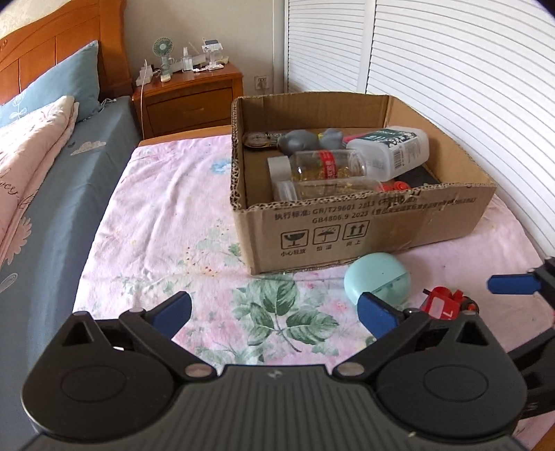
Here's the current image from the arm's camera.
**which is nearer, the point at <467, 100> or the point at <323, 221>**
The point at <323, 221>.

**How far does the point at <253, 32> lie from the point of view of this shot? [cm] Roughly is fine.**
Around 111 centimetres.

**Does the point at <202, 144> lie beyond 60 centimetres of the camera? Yes or no?**
No.

**From the camera, how far is the point at <451, 252>? [cm] Roughly is fine.**
Around 23 centimetres.

**Straight-line distance, the point at <202, 144> to the point at <467, 100>? [cm] Roughly is fine.**
Around 55 centimetres.

**Distance of the point at <262, 206> relative to the point at <451, 252>? [cm] Roughly is fine.**
Around 21 centimetres.

**How much is the distance from the point at <253, 32> to the point at <443, 315>? [cm] Roughly is fine.**
Around 153 centimetres.

